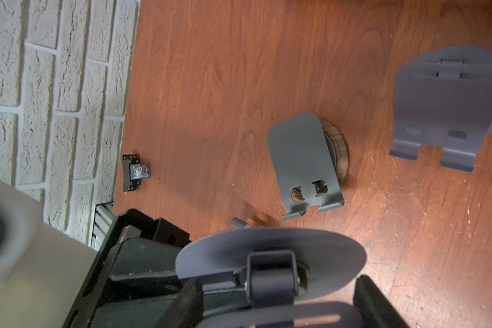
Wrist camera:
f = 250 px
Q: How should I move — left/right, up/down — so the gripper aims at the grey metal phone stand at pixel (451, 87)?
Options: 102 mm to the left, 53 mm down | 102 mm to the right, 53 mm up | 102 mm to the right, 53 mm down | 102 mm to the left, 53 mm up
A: 102 mm to the right, 53 mm up
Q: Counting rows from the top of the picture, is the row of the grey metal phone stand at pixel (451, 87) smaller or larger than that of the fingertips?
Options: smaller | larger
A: smaller
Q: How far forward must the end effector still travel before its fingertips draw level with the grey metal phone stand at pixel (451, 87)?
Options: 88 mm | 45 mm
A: 88 mm
